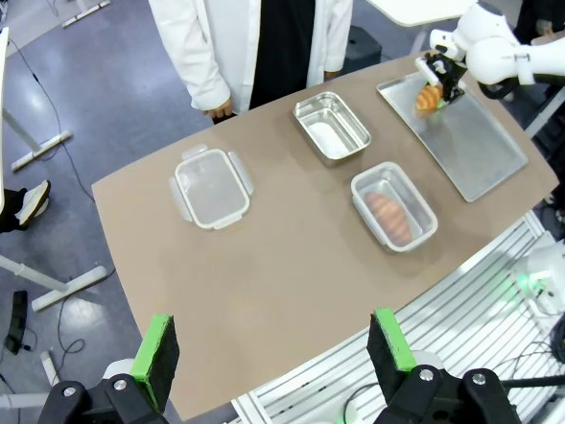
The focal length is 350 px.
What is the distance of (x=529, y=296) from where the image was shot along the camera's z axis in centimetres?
81.0

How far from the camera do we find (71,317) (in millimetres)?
1485

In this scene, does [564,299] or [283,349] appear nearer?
[283,349]

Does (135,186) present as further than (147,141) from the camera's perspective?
No

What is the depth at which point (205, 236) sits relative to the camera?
737mm

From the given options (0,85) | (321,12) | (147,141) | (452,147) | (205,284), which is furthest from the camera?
(147,141)

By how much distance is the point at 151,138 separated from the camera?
191.3cm

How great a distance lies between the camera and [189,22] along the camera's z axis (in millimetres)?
670

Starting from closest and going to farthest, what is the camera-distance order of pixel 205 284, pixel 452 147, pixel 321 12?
pixel 205 284 < pixel 321 12 < pixel 452 147

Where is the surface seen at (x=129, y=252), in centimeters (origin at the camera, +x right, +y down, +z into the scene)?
(-33.8, 8.9, 71.8)

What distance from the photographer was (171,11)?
2.088ft

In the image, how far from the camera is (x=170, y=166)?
80.6 cm

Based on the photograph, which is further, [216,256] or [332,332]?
[216,256]

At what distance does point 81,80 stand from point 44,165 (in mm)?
741

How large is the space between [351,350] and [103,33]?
2.939 meters

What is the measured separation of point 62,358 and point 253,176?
4.738 ft

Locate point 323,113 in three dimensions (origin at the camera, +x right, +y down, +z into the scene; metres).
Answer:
(0.107, -0.254, 0.872)

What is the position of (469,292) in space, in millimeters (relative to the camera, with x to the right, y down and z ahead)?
(507, 212, 831)

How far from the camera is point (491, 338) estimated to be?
77.9 centimetres

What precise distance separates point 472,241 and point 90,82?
8.190 ft

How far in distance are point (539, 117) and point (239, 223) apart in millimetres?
1862

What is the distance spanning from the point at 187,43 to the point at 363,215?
1.794ft

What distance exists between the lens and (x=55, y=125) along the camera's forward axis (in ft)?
6.459
